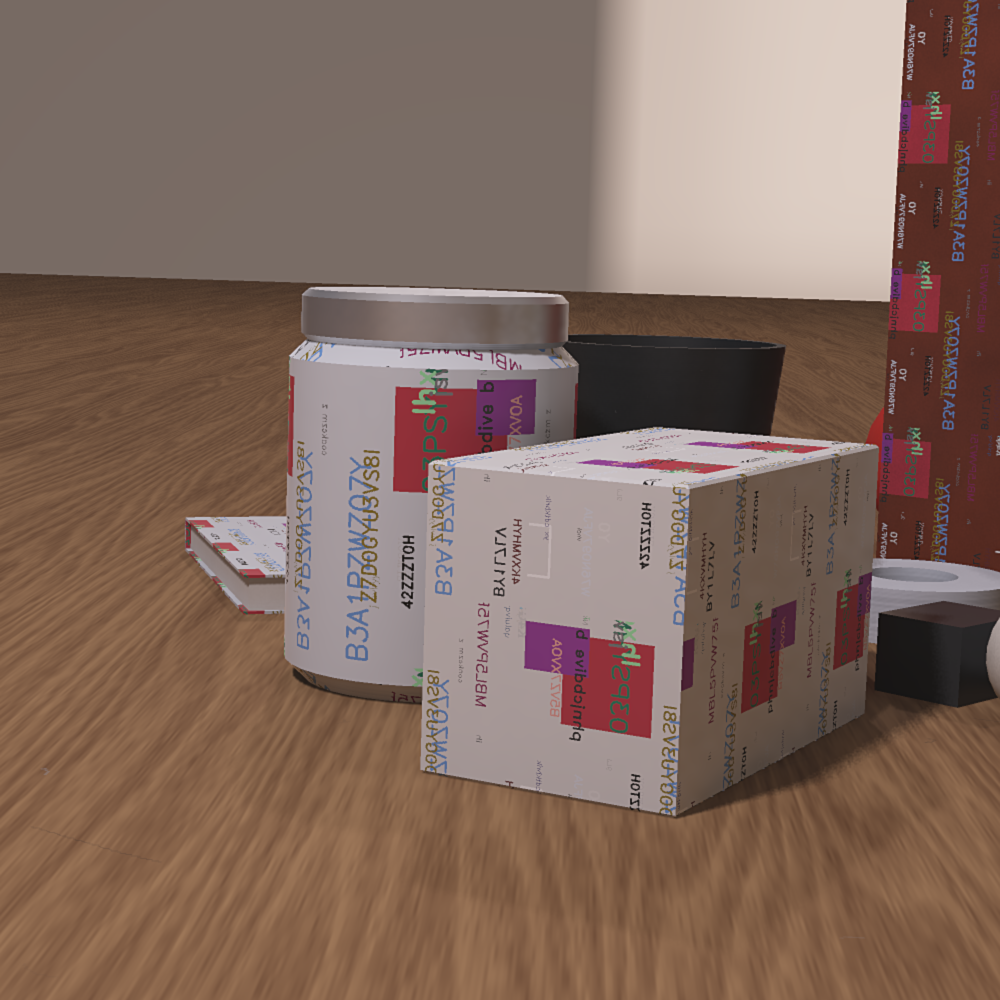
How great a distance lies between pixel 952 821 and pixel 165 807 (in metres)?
0.18

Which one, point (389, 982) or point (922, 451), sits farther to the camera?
point (922, 451)

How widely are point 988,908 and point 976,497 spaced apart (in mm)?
419

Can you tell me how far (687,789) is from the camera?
1.574ft

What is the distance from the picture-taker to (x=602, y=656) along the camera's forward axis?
481 millimetres

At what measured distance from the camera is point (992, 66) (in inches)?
31.48

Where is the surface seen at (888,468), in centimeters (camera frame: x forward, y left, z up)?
(84.4, -15.9, 1.3)

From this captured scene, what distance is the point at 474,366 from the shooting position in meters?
0.57

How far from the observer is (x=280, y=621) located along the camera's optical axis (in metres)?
0.70

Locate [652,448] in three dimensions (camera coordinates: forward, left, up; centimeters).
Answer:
(54.6, -4.0, 1.4)

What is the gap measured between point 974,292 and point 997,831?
381 mm

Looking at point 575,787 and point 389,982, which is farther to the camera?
point 575,787

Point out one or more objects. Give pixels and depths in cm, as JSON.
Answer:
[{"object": "block", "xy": [935, 653], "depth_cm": 60.4}]

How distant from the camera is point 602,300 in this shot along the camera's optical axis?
4515 millimetres

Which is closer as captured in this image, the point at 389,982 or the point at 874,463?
the point at 389,982

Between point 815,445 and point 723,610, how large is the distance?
0.313 ft

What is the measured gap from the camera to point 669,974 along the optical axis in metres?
0.37

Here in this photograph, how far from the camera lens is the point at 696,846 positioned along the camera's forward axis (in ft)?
1.49
